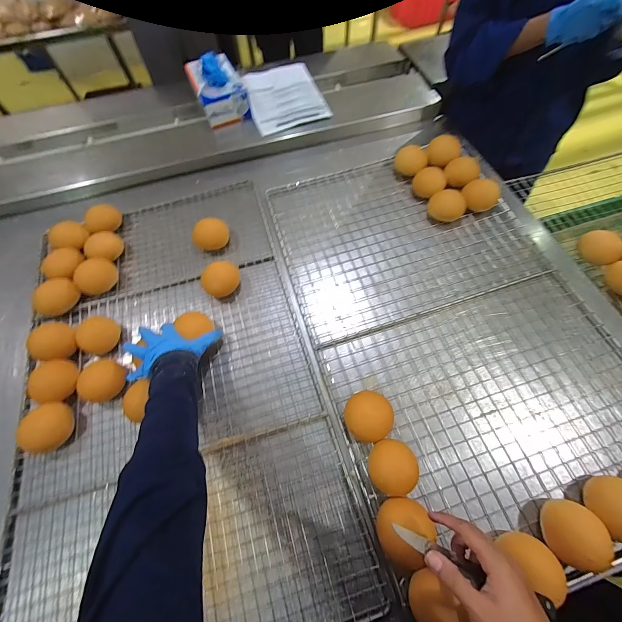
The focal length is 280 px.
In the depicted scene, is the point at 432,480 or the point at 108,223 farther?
the point at 108,223

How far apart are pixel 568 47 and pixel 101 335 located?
3.778ft

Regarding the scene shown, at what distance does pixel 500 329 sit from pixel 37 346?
2.929 ft

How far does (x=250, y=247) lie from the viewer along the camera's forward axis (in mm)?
665

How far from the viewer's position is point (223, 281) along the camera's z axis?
1.929 feet

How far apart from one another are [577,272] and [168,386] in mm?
806

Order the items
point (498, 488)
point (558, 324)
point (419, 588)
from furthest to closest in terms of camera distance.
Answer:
point (558, 324) → point (498, 488) → point (419, 588)

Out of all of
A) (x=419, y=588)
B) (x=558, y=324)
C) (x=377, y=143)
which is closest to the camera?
(x=419, y=588)

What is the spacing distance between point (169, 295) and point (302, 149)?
531 millimetres

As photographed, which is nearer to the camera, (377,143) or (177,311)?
(177,311)

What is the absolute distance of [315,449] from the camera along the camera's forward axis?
1.565 ft

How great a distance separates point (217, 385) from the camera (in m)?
0.533

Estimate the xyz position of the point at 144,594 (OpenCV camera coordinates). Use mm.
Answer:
(-120, 203, 204)

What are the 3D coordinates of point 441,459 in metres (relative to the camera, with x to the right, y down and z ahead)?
(0.214, 0.242, 0.463)

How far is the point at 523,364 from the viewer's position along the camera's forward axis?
52.2 cm

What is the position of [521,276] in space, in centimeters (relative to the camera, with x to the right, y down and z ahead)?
(44.1, -7.3, 59.4)

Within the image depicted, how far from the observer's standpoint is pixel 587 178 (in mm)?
768

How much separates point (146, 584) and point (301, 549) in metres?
0.279

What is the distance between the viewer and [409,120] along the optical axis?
32.84 inches

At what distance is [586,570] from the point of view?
1.225 ft

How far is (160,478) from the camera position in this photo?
0.954 ft

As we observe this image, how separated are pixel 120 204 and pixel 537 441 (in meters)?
1.013
